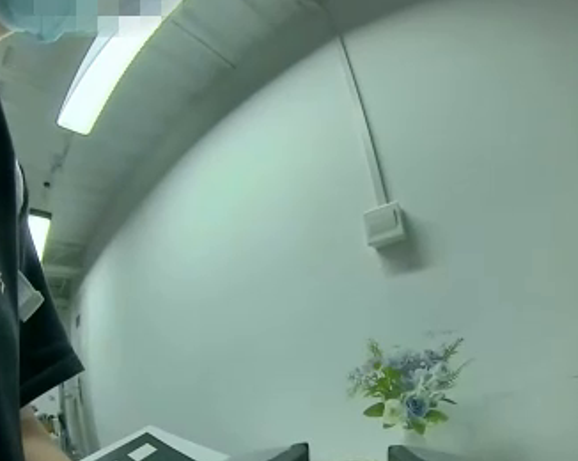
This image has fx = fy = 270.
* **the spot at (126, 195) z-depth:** 206.3 centimeters
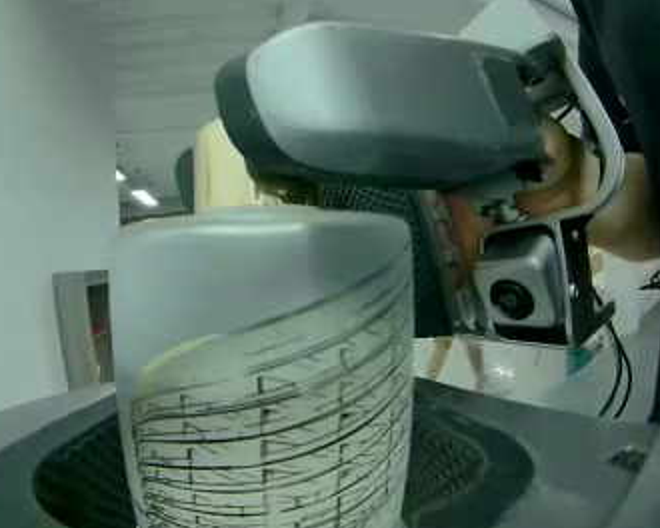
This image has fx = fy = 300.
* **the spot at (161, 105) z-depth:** 215.0 centimeters
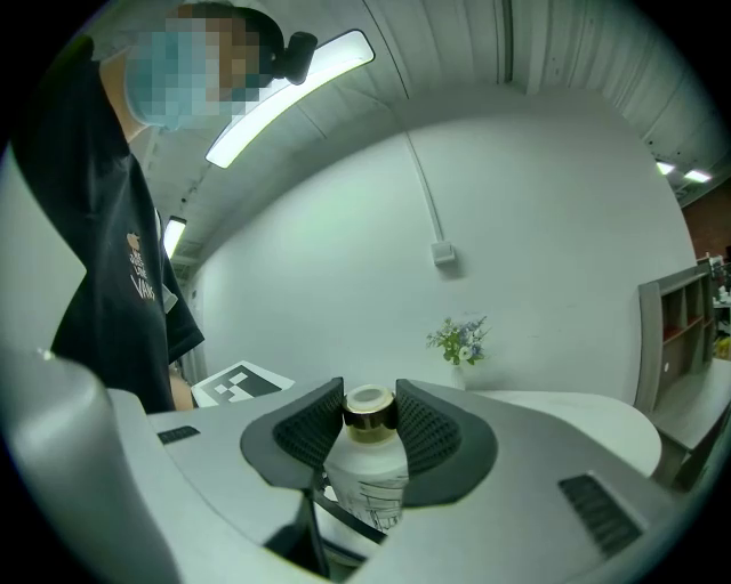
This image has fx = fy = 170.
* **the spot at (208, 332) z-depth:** 183.4 centimeters
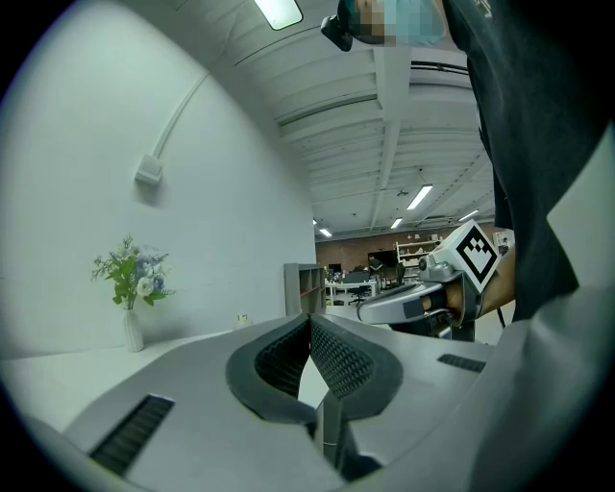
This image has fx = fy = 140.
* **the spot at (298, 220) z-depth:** 164.9 centimeters
